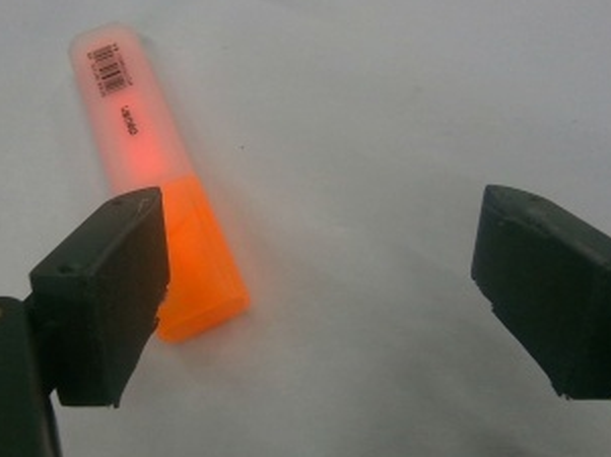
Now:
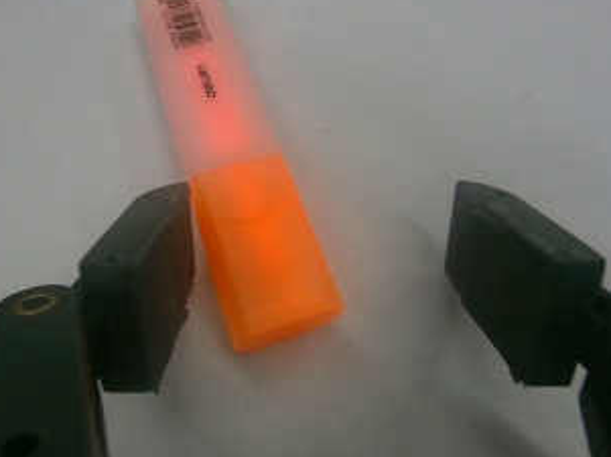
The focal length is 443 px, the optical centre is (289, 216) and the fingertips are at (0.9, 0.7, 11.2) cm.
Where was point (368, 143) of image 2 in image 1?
[280, 153]
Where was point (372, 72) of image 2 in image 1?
[283, 89]
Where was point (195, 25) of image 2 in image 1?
[119, 73]
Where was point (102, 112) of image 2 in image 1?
[52, 158]
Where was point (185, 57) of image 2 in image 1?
[111, 103]
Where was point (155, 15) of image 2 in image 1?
[85, 69]
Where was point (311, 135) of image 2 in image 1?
[228, 152]
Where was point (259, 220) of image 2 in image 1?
[175, 232]
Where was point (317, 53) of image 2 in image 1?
[233, 80]
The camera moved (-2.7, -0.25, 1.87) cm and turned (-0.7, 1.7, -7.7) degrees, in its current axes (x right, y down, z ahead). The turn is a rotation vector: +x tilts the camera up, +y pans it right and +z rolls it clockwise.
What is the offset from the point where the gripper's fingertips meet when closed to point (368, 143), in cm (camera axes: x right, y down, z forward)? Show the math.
Same point in image 1: (280, 153)
Lens distortion: small
With the camera's turn undone = (280, 153) rotated by (0.7, -1.7, 7.7) degrees = (276, 146)
Parallax in x = 276 - 368 = -92 px
Pixels from centre = 276 - 289 = -13 px
Depth = (focal length × move right - pixels from centre × move ahead) / parallax = (443 × (-2.7) - (-13) × 1.87) / (-92) = (-1196.1 - (-24.31)) / (-92) = -1171.79 / (-92) = 12.7 cm
Right of the camera = (x - centre x) × depth / focal length = (368 - 289) × 12.7 / 443 = 2.3 cm
Down from the camera = (y - centre y) × depth / focal length = (143 - 216) × 12.7 / 443 = -2.1 cm
From the fingertips = (right, down, depth) - fingertips = (2.3, -2.1, 12.7) - (0.9, 0.7, 11.2) = (1.4, -2.8, 1.5) cm
Would closing now pinch that exact spot? no
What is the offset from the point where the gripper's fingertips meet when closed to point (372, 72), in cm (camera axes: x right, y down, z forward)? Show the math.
Same point in image 1: (283, 89)
Lens distortion: small
With the camera's turn undone = (283, 89) rotated by (0.7, -1.7, 7.7) degrees = (287, 83)
Parallax in x = 287 - 372 = -85 px
Pixels from centre = 287 - 289 = -2 px
Depth = (focal length × move right - pixels from centre × move ahead) / parallax = (443 × (-2.7) - (-2) × 1.87) / (-85) = (-1196.1 - (-3.74)) / (-85) = -1192.36 / (-85) = 14.0 cm
Right of the camera = (x - centre x) × depth / focal length = (372 - 289) × 14.0 / 443 = 2.6 cm
Down from the camera = (y - centre y) × depth / focal length = (72 - 216) × 14.0 / 443 = -4.6 cm
From the fingertips = (right, down, depth) - fingertips = (2.6, -4.6, 14.0) - (0.9, 0.7, 11.2) = (1.7, -5.3, 2.8) cm
Would closing now pinch that exact spot? no
